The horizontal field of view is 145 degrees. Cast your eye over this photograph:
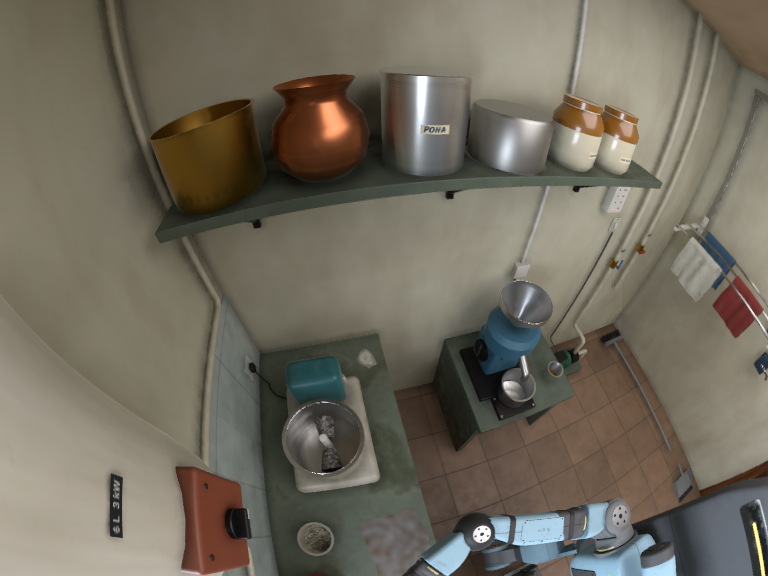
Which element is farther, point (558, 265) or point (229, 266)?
point (558, 265)

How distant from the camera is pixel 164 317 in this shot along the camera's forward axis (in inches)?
25.23

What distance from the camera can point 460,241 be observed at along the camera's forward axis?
117.7cm

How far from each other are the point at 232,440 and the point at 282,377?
1.587 feet

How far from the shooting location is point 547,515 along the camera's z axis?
0.51m

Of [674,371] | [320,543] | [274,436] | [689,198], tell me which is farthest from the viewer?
[674,371]

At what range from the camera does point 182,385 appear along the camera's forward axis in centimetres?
65.7

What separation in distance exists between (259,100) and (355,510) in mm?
1376

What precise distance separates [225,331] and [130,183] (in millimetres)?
667

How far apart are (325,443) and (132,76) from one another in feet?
4.16

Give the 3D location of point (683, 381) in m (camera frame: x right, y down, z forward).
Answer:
(2.483, 0.775, 1.543)

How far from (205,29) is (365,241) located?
0.86 meters

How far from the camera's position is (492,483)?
1.60m

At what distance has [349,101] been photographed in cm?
53.6

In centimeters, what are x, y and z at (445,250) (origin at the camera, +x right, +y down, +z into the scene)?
(24.7, -15.1, 119.6)

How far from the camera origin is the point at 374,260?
45.30 inches

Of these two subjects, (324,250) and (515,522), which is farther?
(324,250)

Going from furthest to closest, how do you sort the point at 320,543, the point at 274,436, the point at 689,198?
the point at 689,198 → the point at 274,436 → the point at 320,543

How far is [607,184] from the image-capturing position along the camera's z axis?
28.01 inches

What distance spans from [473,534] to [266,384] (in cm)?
109.9

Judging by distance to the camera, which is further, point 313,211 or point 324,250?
point 324,250

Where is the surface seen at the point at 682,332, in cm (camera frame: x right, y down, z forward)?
(240.4, 35.8, 157.5)

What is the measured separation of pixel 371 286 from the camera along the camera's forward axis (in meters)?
1.25
